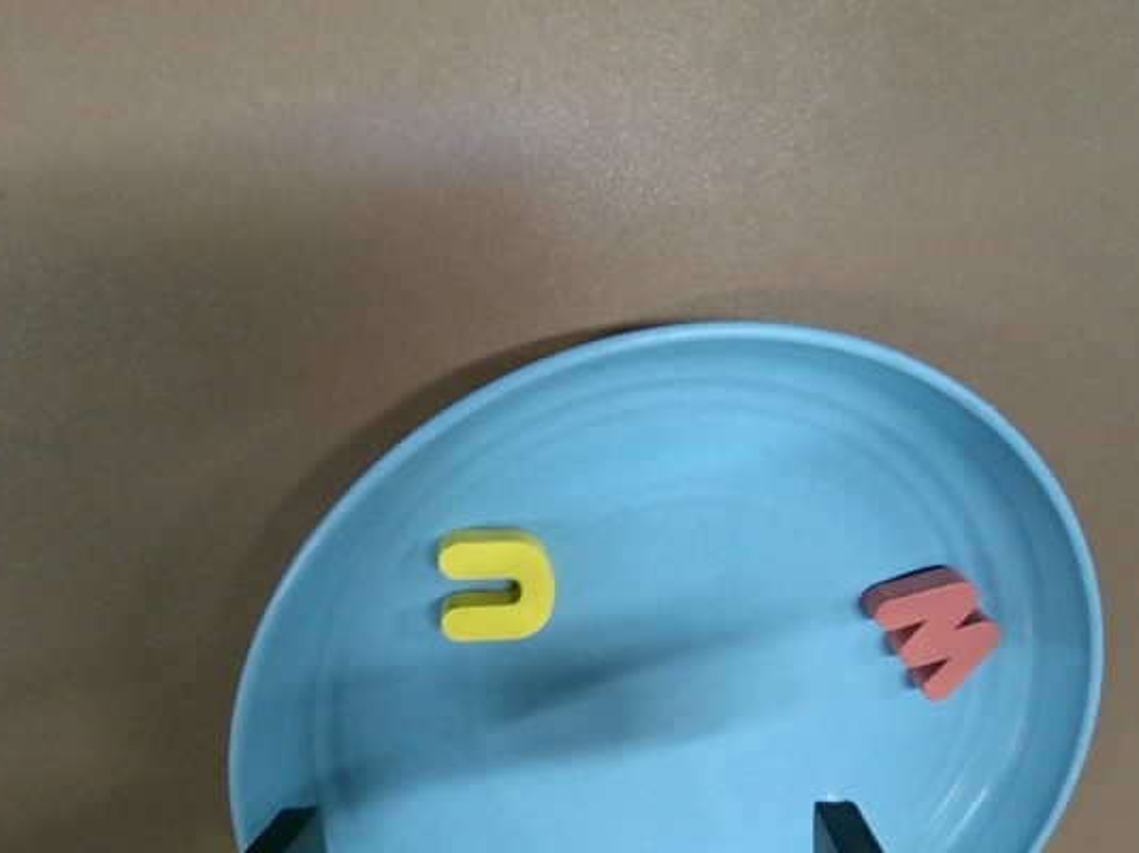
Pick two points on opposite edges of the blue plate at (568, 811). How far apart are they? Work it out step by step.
Actual size ~ 18.8 cm
Opposite edges: (244, 673), (1099, 673)
Size in the image = 1099 - 244 = 855 px
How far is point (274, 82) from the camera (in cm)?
14.7
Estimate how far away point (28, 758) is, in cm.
18.0
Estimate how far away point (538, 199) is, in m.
0.162
